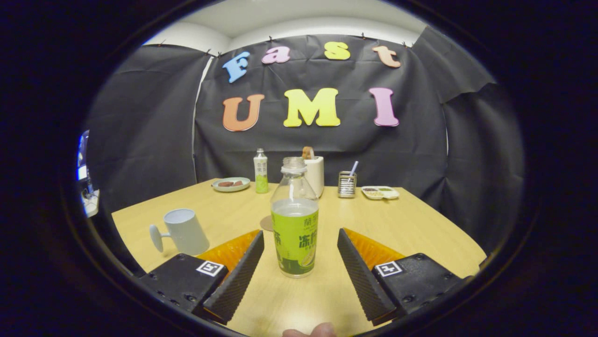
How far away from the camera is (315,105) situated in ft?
2.612

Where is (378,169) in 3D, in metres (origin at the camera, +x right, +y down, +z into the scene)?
(0.421, -0.012, 0.768)

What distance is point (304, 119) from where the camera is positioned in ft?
2.687

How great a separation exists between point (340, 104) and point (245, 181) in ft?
2.403

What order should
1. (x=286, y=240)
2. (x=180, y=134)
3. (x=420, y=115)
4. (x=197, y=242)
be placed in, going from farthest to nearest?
(x=180, y=134) > (x=420, y=115) > (x=197, y=242) > (x=286, y=240)

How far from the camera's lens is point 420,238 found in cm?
24.0

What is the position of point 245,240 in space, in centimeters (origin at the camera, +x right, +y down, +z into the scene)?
(-5.3, 7.3, 11.8)

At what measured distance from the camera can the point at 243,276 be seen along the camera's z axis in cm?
7.4

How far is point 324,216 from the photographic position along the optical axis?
45.0 cm

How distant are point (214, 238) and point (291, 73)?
1.064m

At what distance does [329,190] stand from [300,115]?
509mm

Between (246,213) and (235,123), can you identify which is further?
(235,123)

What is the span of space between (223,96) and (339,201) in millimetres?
1117

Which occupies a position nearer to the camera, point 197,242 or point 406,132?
point 197,242

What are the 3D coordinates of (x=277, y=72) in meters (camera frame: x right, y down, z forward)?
(-0.175, -0.776, 0.804)

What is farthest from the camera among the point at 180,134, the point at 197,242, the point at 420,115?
the point at 180,134

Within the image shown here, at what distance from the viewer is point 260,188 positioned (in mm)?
654

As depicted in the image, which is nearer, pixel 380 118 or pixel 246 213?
pixel 246 213

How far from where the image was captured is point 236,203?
51.0cm

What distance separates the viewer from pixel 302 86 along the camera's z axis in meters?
0.794

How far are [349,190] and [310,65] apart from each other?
0.922 m

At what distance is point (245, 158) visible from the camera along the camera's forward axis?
90.1 cm

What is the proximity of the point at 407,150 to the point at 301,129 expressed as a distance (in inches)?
24.83
